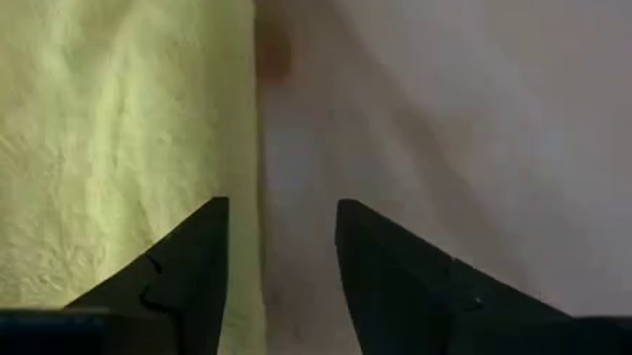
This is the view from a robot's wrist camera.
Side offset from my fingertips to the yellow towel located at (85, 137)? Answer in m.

left: 0.064 metres

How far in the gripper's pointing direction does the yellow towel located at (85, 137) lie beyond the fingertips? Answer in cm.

4.5 centimetres

